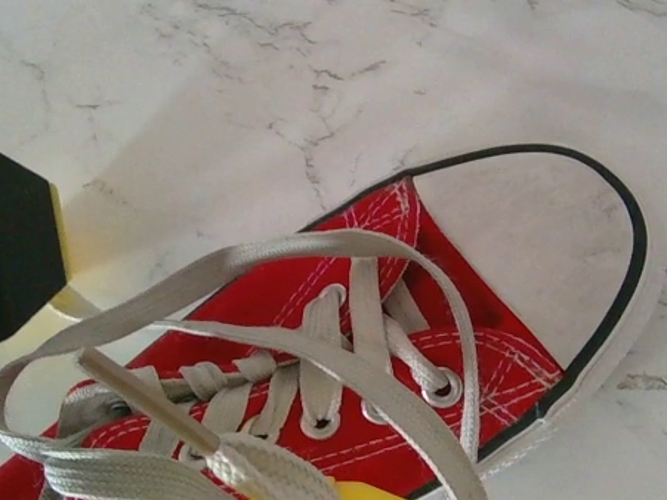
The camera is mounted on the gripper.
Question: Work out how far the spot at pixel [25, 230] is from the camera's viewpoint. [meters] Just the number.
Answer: 0.174

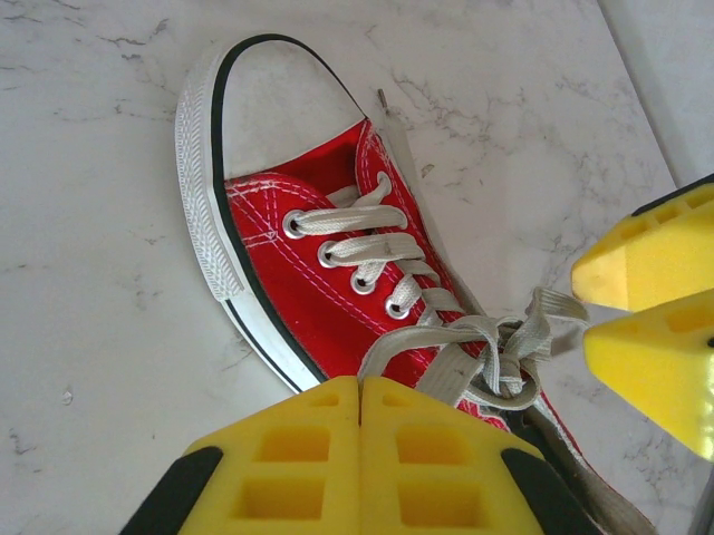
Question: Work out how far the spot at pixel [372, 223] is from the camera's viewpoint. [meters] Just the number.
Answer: 0.157

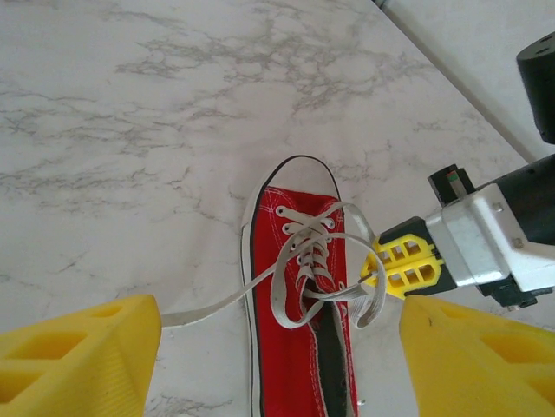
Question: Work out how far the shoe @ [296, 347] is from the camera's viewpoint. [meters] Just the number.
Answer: 0.217

